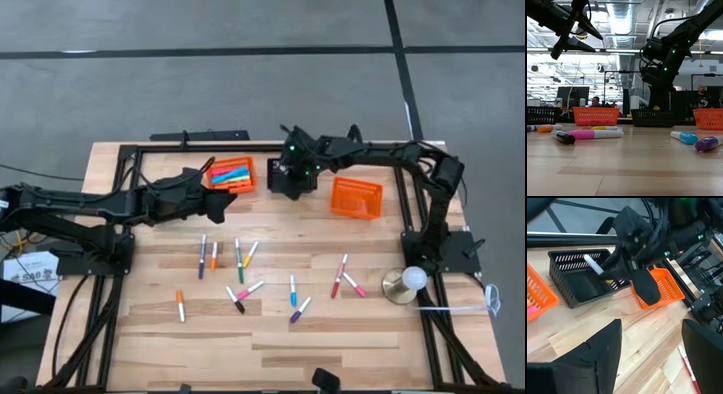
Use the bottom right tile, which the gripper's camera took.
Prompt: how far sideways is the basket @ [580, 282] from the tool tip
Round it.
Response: The TCP must translate sideways to align with the basket @ [580, 282], by 14 cm left.

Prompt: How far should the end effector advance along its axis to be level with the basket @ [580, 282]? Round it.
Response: Along the gripper's pointing direction, the basket @ [580, 282] lies ahead of the fingertips by 28 cm.

